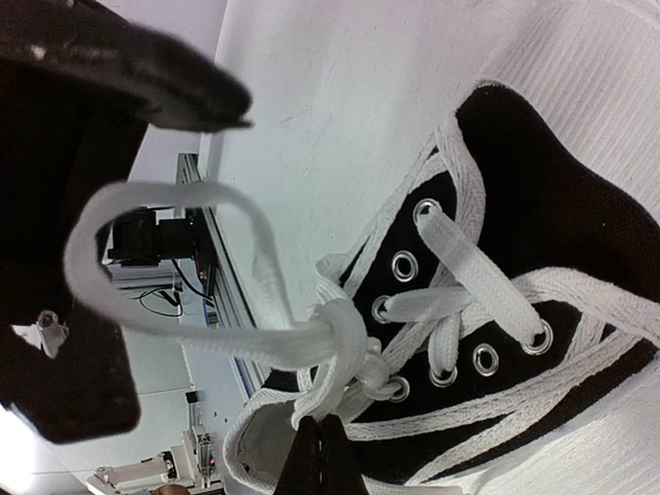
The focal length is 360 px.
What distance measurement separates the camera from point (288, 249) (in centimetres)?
28.4

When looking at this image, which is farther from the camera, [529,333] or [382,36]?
[382,36]

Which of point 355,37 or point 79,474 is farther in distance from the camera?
point 79,474

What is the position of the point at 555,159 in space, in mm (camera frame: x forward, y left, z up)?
(66, -52, 20)

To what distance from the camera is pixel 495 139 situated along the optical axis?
0.08 meters

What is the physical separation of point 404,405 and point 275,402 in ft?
0.21

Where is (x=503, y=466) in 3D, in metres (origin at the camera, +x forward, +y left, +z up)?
(0.115, -0.075, -0.090)

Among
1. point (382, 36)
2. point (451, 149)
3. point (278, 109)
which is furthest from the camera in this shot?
point (278, 109)

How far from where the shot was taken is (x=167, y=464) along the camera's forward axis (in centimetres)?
84.8

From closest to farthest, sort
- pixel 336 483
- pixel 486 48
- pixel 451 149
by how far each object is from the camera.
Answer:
pixel 336 483 < pixel 451 149 < pixel 486 48

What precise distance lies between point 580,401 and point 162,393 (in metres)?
1.97

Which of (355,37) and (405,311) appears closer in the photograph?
(405,311)

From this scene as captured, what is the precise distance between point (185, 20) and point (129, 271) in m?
0.54

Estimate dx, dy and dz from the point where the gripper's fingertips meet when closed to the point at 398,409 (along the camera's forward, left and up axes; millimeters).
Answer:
(0, -20, 5)

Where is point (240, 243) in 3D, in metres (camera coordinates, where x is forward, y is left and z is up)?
(0.401, 0.094, 0.005)

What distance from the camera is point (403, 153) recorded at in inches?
6.46

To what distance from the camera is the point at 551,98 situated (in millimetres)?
64

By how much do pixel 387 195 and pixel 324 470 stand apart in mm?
136

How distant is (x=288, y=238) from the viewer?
0.28 m

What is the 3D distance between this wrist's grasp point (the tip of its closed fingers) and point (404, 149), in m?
0.13

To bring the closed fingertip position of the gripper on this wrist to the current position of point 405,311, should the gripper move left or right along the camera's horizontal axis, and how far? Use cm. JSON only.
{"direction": "right", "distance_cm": 1.9}

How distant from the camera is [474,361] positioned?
0.267 ft

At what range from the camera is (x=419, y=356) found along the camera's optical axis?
92 mm

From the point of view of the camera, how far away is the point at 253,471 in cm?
15.0

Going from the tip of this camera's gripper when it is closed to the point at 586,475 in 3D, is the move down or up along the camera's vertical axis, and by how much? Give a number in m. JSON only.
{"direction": "down", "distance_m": 0.030}

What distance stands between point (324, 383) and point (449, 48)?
14.1cm

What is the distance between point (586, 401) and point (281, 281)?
0.26 meters
